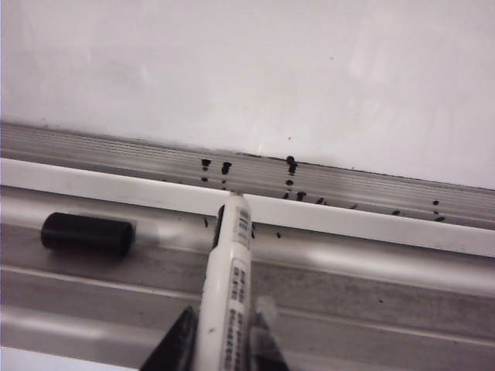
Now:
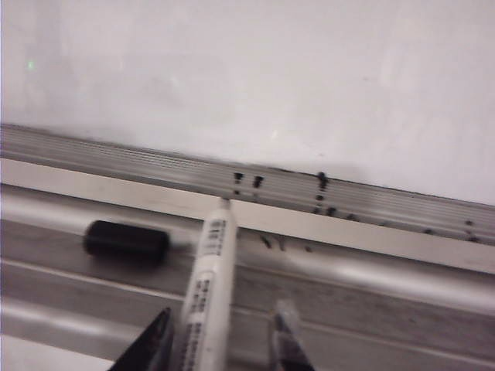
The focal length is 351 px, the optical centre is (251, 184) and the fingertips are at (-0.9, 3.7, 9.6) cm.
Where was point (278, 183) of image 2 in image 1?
[247, 169]
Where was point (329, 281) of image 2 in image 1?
[299, 266]
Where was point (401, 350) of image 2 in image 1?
[371, 331]
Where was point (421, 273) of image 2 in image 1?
[389, 255]
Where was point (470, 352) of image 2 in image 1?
[438, 328]
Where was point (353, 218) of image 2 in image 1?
[323, 202]
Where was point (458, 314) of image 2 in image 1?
[426, 292]
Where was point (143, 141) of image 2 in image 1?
[106, 128]
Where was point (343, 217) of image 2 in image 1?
[313, 201]
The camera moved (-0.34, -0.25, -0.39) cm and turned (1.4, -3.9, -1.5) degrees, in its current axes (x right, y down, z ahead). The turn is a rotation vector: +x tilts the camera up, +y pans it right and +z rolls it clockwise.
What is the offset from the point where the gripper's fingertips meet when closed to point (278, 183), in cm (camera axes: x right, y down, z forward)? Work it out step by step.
Same point in image 1: (247, 169)
Lens distortion: small
Without the rotation = (247, 169) rotated by (-1.4, 3.9, 1.5) degrees = (271, 178)
Parallax in x = 271 - 278 = -7 px, too small to triangulate
Estimated depth ≈ 15.8 cm
Right of the camera = (x - centre x) · depth / focal length = (278 - 251) · 15.8 / 351 = 1.2 cm
Down from the camera = (y - centre y) · depth / focal length = (183 - 184) · 15.8 / 351 = 0.0 cm
From the fingertips = (right, down, depth) - fingertips = (1.2, 0.0, 15.8) - (-0.9, 3.7, 9.6) = (2.1, -3.7, 6.2) cm
Between the fingers? no
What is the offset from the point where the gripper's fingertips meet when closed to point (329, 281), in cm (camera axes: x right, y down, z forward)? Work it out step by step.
Same point in image 1: (299, 266)
Lens distortion: small
Without the rotation = (299, 266) rotated by (-1.4, 3.9, 1.5) degrees = (322, 278)
Parallax in x = 322 - 329 = -7 px, too small to triangulate
Estimated depth ≈ 15.2 cm
Right of the camera = (x - centre x) · depth / focal length = (329 - 251) · 15.2 / 351 = 3.4 cm
Down from the camera = (y - centre y) · depth / focal length = (281 - 184) · 15.2 / 351 = 4.2 cm
From the fingertips = (right, down, depth) - fingertips = (3.4, 4.2, 15.2) - (-0.9, 3.7, 9.6) = (4.3, 0.5, 5.6) cm
Between the fingers? no
